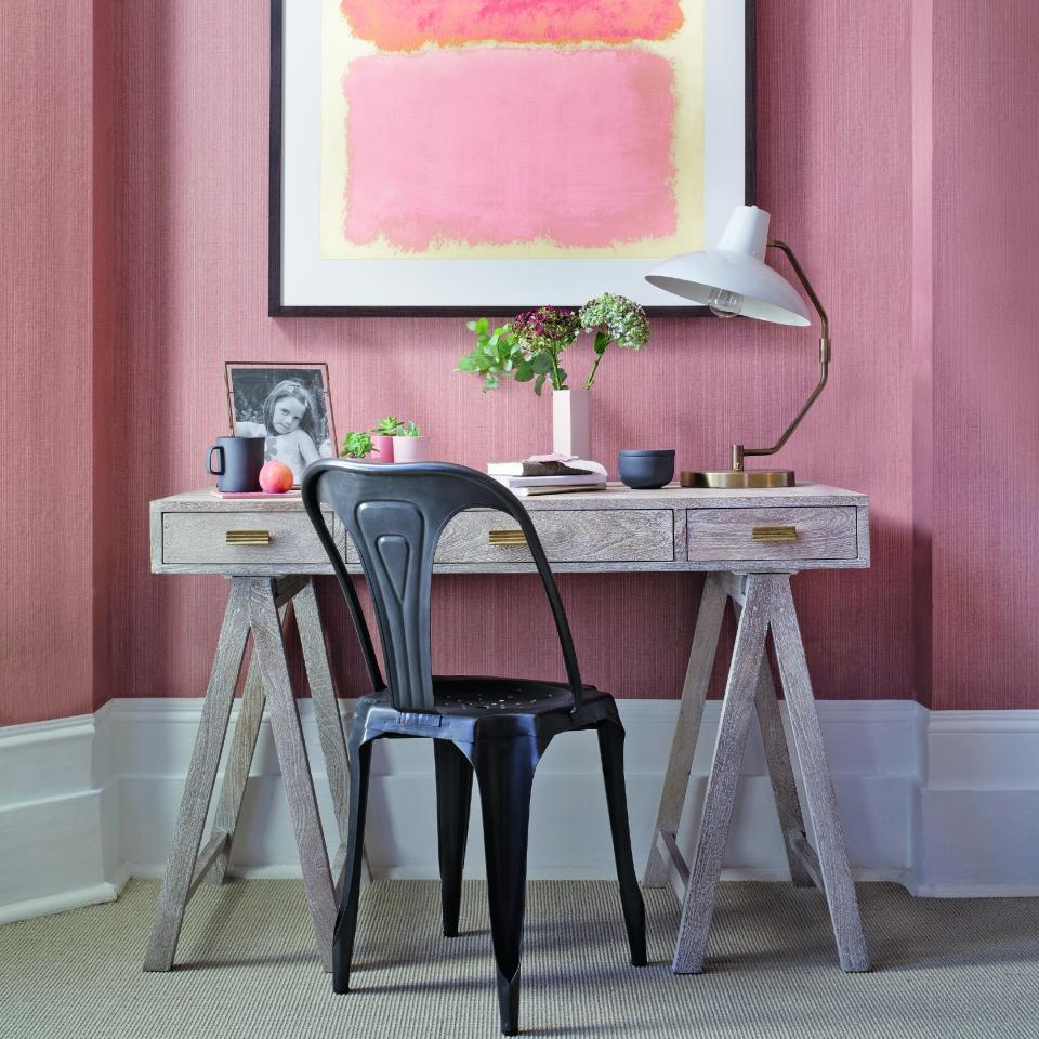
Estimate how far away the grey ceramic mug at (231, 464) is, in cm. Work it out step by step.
Edges: (205, 460), (264, 460)
Real span ~ 10.9 cm
Span in pixels = 264 - 205 = 59 px
Focal length ~ 1020 px
Distance from the camera = focal length * real span / span in pixels = 1020 * 10.9 / 59 = 188.4 cm
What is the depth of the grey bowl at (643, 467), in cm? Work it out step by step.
Edges: (617, 468), (675, 468)
Real span ~ 11.1 cm
Span in pixels = 675 - 617 = 58 px
Distance from the camera = focal length * real span / span in pixels = 1020 * 11.1 / 58 = 195.2 cm
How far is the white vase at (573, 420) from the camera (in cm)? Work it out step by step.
Edges: (570, 388), (571, 457)
Real span ~ 14.1 cm
Span in pixels = sqrt((571 - 570)**2 + (457 - 388)**2) = 69 px
Distance from the camera = focal length * real span / span in pixels = 1020 * 14.1 / 69 = 208.4 cm
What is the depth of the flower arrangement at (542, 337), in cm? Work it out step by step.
Edges: (456, 368), (650, 329)
Real span ~ 40.3 cm
Span in pixels = sqrt((650 - 456)**2 + (368 - 329)**2) = 198 px
Distance from the camera = focal length * real span / span in pixels = 1020 * 40.3 / 198 = 207.6 cm
